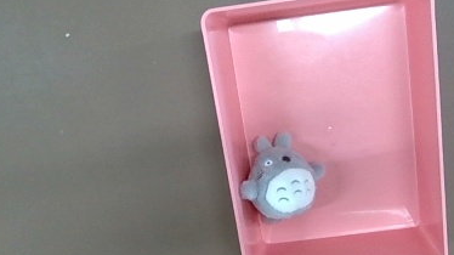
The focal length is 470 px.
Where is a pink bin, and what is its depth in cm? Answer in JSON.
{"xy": [418, 123], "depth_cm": 58.8}
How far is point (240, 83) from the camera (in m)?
0.600
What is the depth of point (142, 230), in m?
0.658
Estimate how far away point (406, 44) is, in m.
0.581
